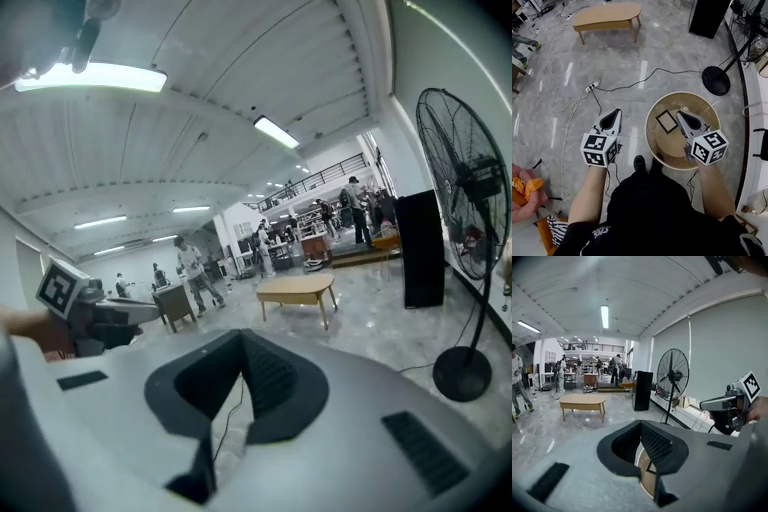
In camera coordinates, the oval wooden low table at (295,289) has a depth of 1.58 meters.
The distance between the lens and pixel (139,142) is 1.39 meters.
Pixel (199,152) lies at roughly 2.20 meters from the camera.
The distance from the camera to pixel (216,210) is 5.12 meters.
